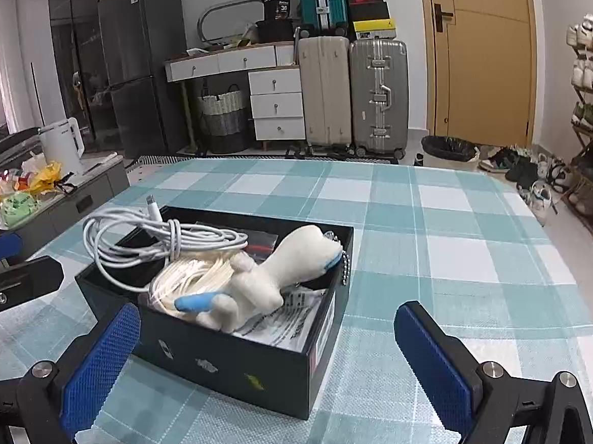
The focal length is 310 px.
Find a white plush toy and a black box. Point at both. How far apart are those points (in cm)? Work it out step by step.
White plush toy: pixel (304, 256), depth ≈ 17.4 cm
Black box: pixel (360, 12), depth ≈ 152.7 cm
Offset across the image ≈ 138.2 cm
Depth offset = 152.7 − 17.4 = 135.3 cm
Straight-line distance = √(offset across the image² + depth offset²) = √(138.2² + 135.3²) = 193.4 cm
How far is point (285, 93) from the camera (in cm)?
184.7
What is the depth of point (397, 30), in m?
1.776
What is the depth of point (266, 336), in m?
0.177
